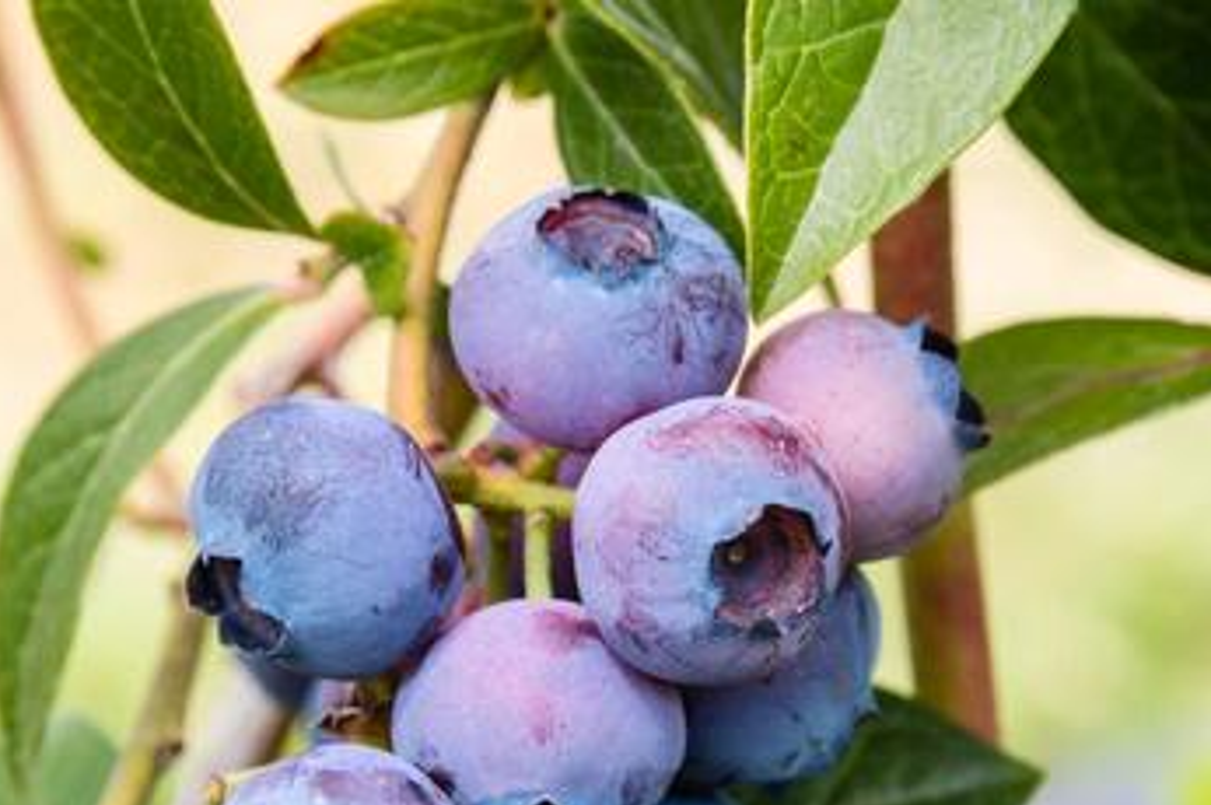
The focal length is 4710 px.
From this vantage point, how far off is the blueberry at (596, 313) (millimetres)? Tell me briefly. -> Looking through the camera, the blueberry at (596, 313) is about 241mm away.
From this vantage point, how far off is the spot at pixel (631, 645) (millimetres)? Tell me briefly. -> Looking through the camera, the spot at pixel (631, 645) is about 240mm away.
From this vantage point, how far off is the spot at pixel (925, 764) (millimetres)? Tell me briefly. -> Looking through the camera, the spot at pixel (925, 764) is about 286mm away.
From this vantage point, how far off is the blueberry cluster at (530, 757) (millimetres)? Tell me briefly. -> Looking through the camera, the blueberry cluster at (530, 757) is about 237mm away.
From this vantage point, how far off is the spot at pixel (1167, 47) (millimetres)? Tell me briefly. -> Looking through the camera, the spot at pixel (1167, 47) is about 284mm away.
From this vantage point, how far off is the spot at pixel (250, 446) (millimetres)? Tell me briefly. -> Looking through the camera, the spot at pixel (250, 446) is about 244mm away.
